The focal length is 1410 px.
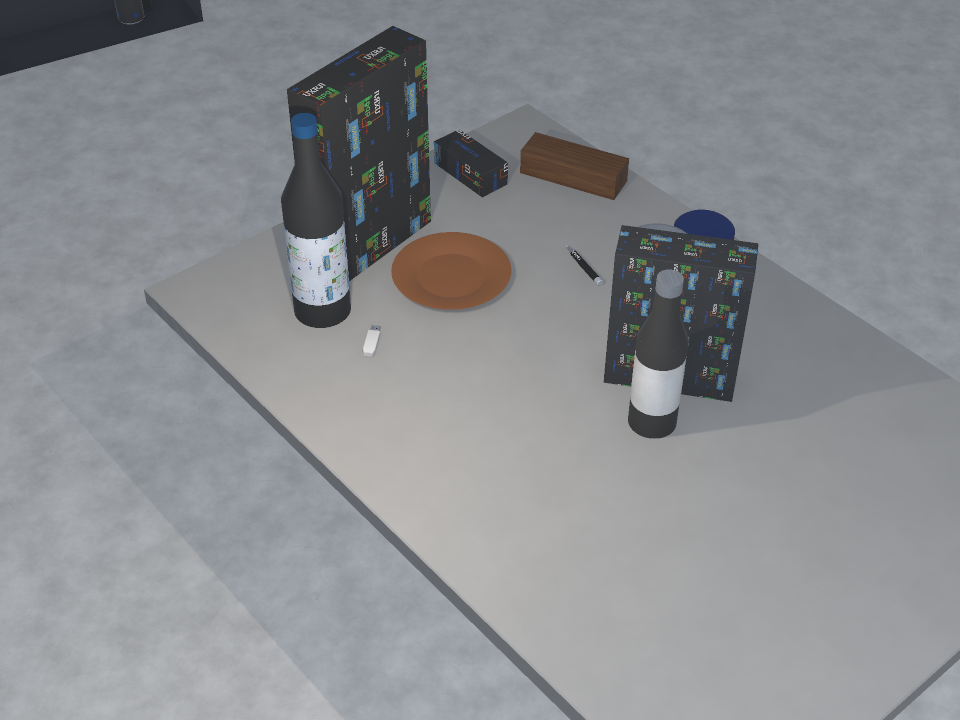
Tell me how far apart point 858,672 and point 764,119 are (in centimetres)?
202.2

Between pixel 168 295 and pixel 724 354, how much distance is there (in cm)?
74.7

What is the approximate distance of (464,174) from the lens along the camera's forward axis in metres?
2.07

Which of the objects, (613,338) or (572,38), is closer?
(613,338)

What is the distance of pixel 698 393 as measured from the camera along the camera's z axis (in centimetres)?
176.2

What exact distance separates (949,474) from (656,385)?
36.7 centimetres

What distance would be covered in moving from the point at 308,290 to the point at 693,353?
0.50 meters

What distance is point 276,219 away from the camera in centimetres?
299.9

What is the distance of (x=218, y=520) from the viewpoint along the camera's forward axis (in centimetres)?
240.2

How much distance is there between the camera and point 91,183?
3089mm

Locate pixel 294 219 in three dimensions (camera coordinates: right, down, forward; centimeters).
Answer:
(-22.9, -17.3, 173.8)

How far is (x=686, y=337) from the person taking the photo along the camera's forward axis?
163.1cm

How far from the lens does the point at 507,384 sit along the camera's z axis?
5.847 ft

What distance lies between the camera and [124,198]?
10.007ft

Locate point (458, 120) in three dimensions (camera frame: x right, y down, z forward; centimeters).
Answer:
(-5.0, -55.5, 326.7)

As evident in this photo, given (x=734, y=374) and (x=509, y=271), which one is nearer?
(x=734, y=374)

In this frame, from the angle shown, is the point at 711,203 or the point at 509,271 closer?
the point at 509,271
